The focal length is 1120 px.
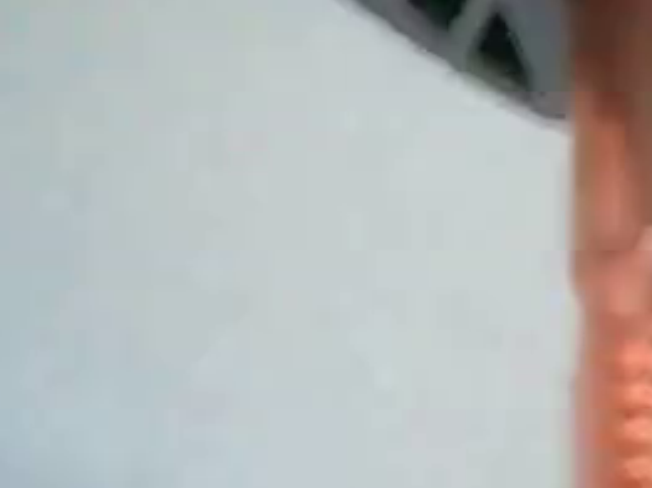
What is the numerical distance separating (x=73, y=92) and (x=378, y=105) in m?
0.042

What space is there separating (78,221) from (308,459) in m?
0.051

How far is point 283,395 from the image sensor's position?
0.172m

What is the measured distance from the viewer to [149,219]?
0.539 ft

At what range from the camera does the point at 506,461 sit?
17.3 cm

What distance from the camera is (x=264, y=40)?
0.154 meters

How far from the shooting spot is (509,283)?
6.41 inches

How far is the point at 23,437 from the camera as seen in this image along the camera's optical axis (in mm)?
179

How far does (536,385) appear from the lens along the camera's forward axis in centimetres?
16.8

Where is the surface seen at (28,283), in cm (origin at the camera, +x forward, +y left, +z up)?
(16.9, 4.4, -0.6)

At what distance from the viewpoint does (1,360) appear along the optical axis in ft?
0.572

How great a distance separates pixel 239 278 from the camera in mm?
166

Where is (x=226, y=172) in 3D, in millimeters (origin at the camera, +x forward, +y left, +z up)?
(161, 14, 10)

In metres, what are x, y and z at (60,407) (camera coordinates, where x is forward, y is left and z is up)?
(0.176, 0.041, -0.026)

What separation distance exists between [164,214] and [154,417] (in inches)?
1.33

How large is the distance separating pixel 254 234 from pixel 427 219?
25mm

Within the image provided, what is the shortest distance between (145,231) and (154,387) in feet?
0.084

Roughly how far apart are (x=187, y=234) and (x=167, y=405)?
0.029 m
